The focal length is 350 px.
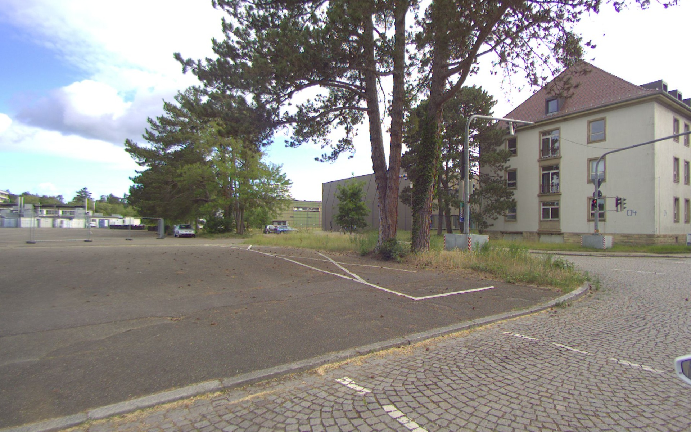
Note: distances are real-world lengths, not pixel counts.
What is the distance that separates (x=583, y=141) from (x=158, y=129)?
47289 millimetres

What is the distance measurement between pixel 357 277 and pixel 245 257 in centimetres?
479

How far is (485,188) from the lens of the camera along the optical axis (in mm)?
35140

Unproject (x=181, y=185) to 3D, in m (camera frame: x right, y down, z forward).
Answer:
(-22.06, -4.17, 47.00)

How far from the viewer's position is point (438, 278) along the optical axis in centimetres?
903

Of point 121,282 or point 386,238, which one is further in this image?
point 386,238

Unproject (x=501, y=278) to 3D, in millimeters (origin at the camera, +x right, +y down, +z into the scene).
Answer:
(3844, 1453, 8898)

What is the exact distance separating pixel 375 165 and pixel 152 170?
34.8 meters

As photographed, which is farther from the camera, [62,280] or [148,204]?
[148,204]

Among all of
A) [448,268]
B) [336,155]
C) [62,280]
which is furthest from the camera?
[336,155]

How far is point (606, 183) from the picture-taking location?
104 ft

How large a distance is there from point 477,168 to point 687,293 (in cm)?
3698

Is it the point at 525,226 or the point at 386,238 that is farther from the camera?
the point at 525,226

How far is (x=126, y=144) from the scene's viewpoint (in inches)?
1638

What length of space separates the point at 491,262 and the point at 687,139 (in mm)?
38152

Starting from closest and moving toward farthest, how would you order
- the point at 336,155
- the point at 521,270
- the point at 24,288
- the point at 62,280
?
the point at 24,288 → the point at 62,280 → the point at 521,270 → the point at 336,155

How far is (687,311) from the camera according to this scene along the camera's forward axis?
616 cm

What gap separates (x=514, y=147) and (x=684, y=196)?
52.0 feet

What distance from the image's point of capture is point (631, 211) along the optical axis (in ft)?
99.1

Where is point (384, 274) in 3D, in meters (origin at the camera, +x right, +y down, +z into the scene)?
(0.94, 1.40, 9.21)

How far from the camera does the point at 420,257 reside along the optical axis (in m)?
12.1

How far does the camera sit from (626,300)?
23.3 ft

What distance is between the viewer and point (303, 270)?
9754 millimetres
